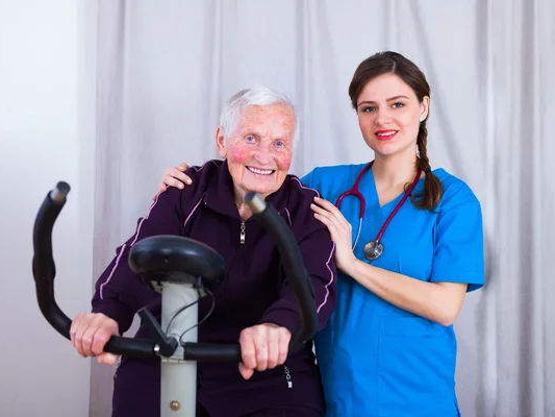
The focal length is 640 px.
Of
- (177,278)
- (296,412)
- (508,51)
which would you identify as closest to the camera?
(177,278)

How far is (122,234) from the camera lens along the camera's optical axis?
2.43 metres

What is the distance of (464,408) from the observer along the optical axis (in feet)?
7.77

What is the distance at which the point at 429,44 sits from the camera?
240cm

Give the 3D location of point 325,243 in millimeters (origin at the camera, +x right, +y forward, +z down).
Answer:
(121, 1616, 88)

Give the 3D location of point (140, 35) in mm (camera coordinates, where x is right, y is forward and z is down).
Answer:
(-526, 2432, -660)

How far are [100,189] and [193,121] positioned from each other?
0.44 meters

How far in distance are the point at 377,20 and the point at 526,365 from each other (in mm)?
1394

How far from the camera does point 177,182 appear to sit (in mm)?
1707

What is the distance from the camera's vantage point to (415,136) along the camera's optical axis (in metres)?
1.92

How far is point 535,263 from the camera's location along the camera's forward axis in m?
2.32

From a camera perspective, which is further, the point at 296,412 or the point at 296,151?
the point at 296,151

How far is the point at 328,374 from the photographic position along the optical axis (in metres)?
1.77

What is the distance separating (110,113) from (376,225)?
1.17 meters

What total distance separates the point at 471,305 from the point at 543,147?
64 centimetres

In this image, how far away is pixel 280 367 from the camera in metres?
1.59

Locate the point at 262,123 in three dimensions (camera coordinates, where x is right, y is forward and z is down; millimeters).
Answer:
(-38, 1638, -218)

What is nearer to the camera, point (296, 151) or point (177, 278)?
point (177, 278)

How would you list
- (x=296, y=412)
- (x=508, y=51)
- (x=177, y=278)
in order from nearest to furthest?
1. (x=177, y=278)
2. (x=296, y=412)
3. (x=508, y=51)

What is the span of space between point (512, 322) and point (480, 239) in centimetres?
73

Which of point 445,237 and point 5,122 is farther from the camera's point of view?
point 5,122

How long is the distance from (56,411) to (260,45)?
1602 mm

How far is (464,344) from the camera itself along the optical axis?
93.7 inches
